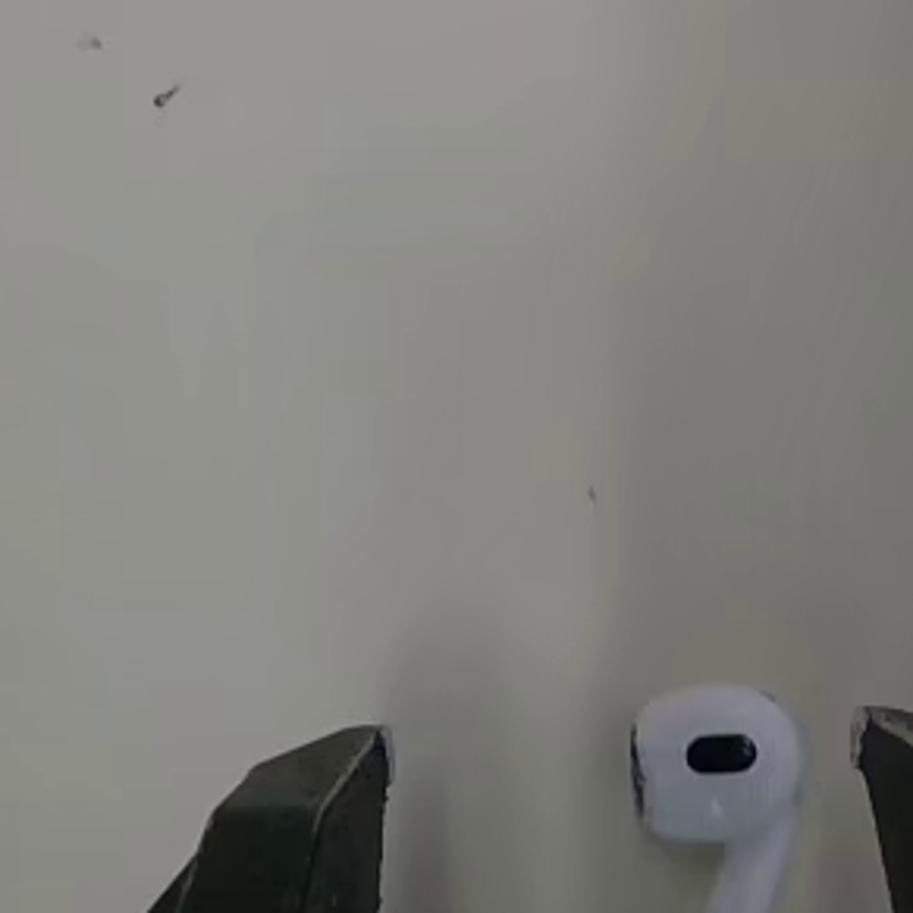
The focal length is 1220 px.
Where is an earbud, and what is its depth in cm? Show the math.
Location: (716, 754)
Edges: (654, 834), (795, 834)
Apparent span = 795 − 654 = 141 px
Physical span ≈ 1.3 cm
Depth = focal length × physical span ÷ apparent span = 1220 × 1.3 ÷ 141 = 11.2 cm
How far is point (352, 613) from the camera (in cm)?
11.4
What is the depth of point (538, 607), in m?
0.114
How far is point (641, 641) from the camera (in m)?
0.113
